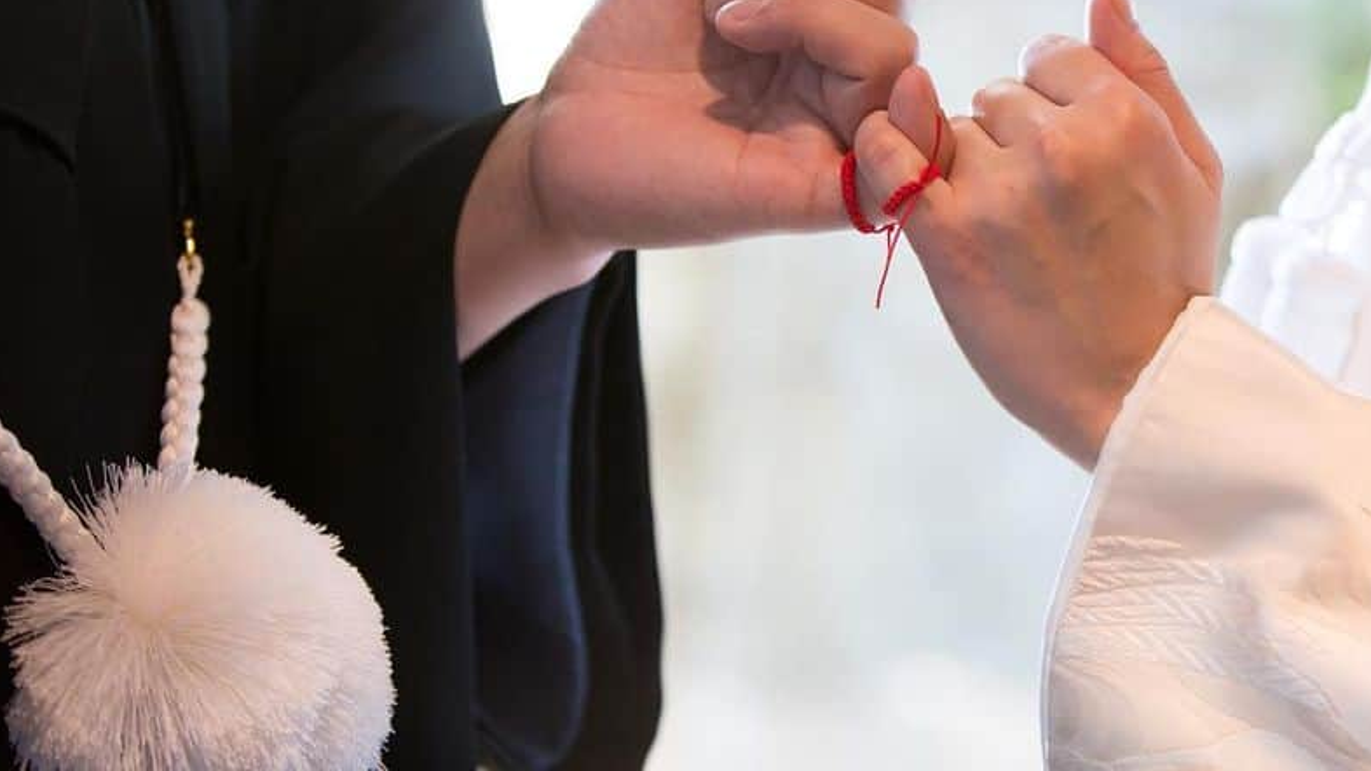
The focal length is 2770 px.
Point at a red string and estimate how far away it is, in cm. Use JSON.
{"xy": [890, 204], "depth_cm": 74.3}
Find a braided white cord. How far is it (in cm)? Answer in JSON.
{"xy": [184, 370], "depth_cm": 79.6}
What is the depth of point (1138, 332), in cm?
72.6
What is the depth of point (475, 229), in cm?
84.3
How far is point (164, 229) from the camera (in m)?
0.816
